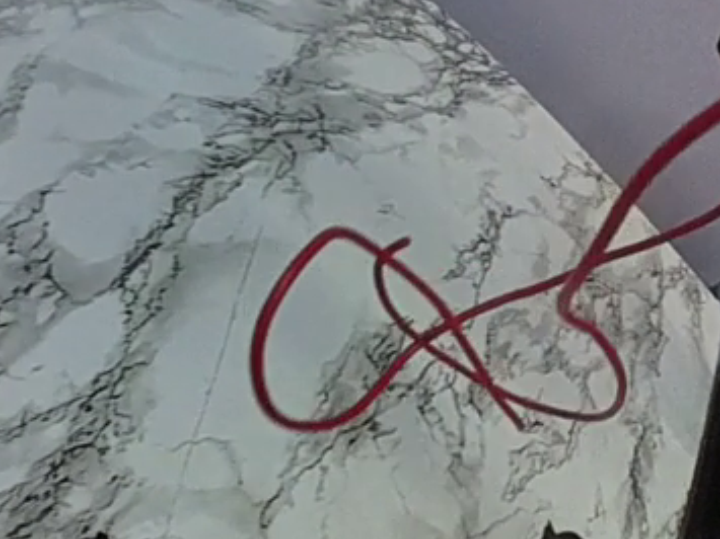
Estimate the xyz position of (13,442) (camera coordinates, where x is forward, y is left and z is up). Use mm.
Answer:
(208, 117, -61)

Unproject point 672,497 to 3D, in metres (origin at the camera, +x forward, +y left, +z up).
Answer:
(0.376, -0.191, -0.141)

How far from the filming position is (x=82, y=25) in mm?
325

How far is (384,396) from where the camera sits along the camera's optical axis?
1.003ft

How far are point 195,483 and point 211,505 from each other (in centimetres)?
1.0

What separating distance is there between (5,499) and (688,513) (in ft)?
1.237

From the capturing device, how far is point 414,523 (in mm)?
277

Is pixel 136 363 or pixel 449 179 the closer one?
pixel 136 363

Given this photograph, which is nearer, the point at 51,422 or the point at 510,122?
the point at 51,422

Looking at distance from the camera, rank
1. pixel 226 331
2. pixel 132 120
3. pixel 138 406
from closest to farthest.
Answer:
pixel 138 406
pixel 226 331
pixel 132 120

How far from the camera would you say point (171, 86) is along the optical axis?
33.7 cm

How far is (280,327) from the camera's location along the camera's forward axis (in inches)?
11.66

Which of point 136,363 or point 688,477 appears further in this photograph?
point 688,477

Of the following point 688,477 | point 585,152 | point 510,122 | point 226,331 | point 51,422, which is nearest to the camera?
point 51,422

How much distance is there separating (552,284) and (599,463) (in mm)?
116

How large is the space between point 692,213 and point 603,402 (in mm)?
281

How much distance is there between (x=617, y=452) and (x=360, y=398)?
0.175 metres

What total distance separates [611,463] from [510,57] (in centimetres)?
38.4

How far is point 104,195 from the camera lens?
281 mm

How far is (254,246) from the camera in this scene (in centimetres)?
31.2

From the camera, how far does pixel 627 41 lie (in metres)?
0.537

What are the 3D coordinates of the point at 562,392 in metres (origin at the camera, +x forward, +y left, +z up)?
(0.373, -0.115, -0.070)

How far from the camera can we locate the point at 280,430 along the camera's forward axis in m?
0.268
